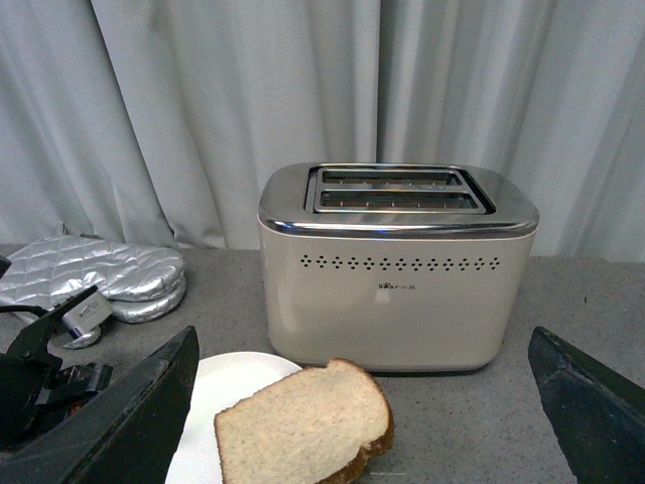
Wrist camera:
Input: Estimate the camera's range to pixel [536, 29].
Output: roughly 51.0 cm
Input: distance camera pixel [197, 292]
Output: roughly 54.9 cm
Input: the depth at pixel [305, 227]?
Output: roughly 33.1 cm
